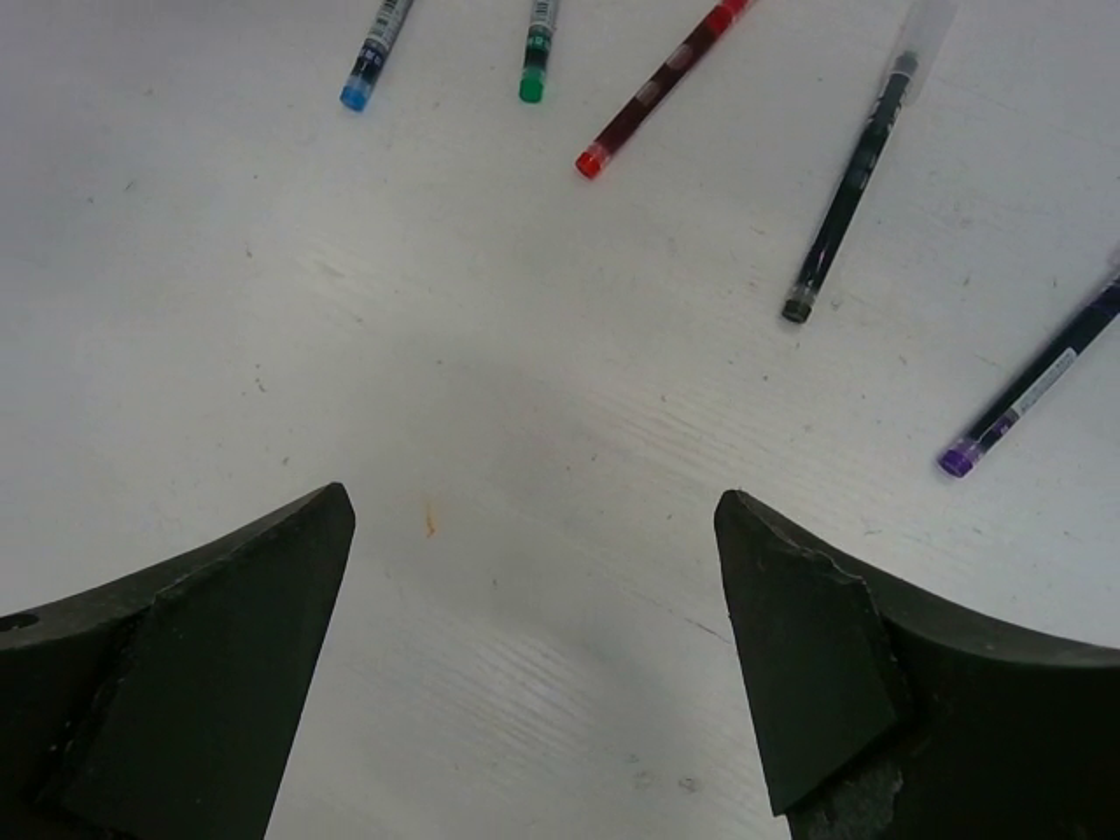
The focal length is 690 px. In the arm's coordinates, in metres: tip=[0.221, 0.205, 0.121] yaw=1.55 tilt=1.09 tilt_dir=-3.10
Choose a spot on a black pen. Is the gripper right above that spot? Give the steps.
Black pen: pixel (877, 130)
Going straight down, the gripper lands at: (579, 532)
Error right in the picture ≈ 0.113 m
Error up in the picture ≈ 0.147 m
Picture right, in the arm's axes = (cos(yaw), sin(yaw)) = (cos(1.55), sin(1.55)) = (0.021, 1.000)
Picture up, in the arm's axes = (-sin(yaw), cos(yaw)) = (-1.000, 0.021)
Move = error right * picture right + error up * picture up = 0.113 * (0.021, 1.000) + 0.147 * (-1.000, 0.021) = (-0.145, 0.116) m
Target = tip + move = (0.221, 0.205) + (-0.145, 0.116) = (0.076, 0.321) m
Length of the move = sqrt((-0.145)^2 + 0.116^2) = 0.186 m
Lined up (within 0.02 m)? 0.186 >= 0.02, so no
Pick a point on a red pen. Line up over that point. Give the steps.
Red pen: pixel (686, 56)
Going straight down, the gripper lands at: (579, 532)
Error right in the picture ≈ 0.043 m
Error up in the picture ≈ 0.183 m
Picture right, in the arm's axes = (cos(yaw), sin(yaw)) = (cos(1.55), sin(1.55)) = (0.021, 1.000)
Picture up, in the arm's axes = (-sin(yaw), cos(yaw)) = (-1.000, 0.021)
Move = error right * picture right + error up * picture up = 0.043 * (0.021, 1.000) + 0.183 * (-1.000, 0.021) = (-0.182, 0.047) m
Target = tip + move = (0.221, 0.205) + (-0.182, 0.047) = (0.039, 0.252) m
Length of the move = sqrt((-0.182)^2 + 0.047^2) = 0.188 m
Already lined up (within 0.02 m)? 0.188 >= 0.02, so no
